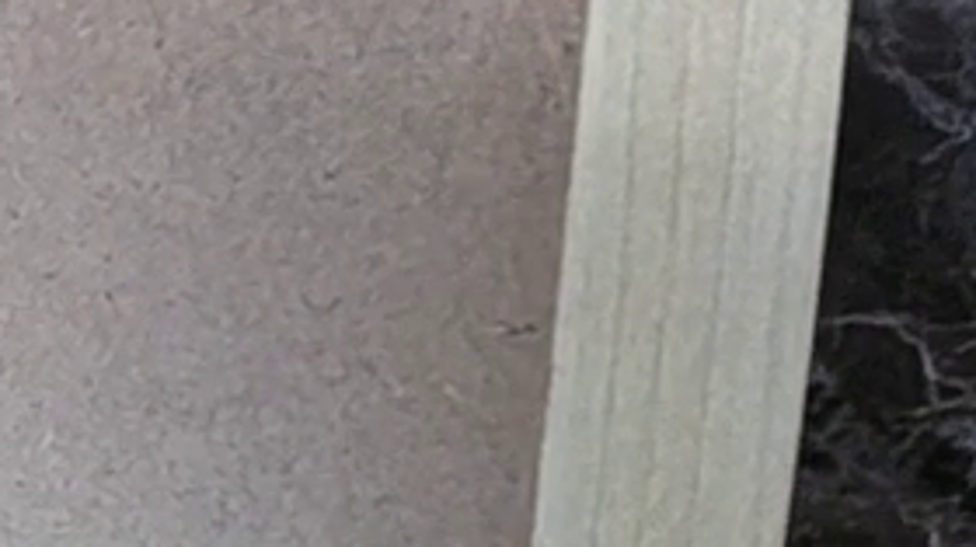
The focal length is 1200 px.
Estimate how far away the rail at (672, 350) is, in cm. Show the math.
Physical size ≈ 1.9 cm
Opposite edges: (551, 337), (808, 365)
Apparent size = √((808 − 551)² + (365 − 337)²) = 259 px
Depth = focal length × physical size ÷ apparent size = 1200 × 1.9 ÷ 259 = 8.8 cm
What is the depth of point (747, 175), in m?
0.084
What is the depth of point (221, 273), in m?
0.097
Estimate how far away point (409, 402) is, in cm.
9.7
